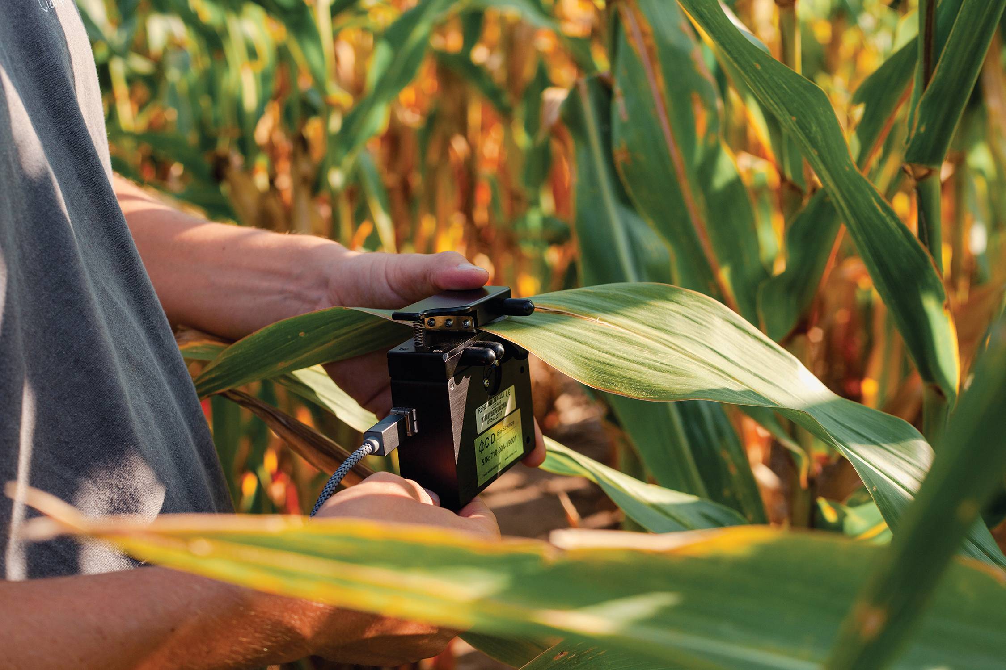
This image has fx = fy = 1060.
depth to the black handheld device (centimetres): 47.2
the yellow label distance from lens (centimetres): 52.0
the braided cable or the spot at (638, 26) farther away: spot at (638, 26)
estimated depth of the green corn leaf at (637, 368) (centimetres): 45.8
3D distance between the yellow label at (498, 447) and the green corn leaf at (637, 368) (centimetres): 9.6
the spot at (413, 450) distance from viewpoint (centimetres): 48.3
nearer of the spot at (78, 198) and the spot at (682, 455): spot at (78, 198)
the braided cable at (344, 471)–the black handheld device at (454, 397) distance (centimetres): 5.8
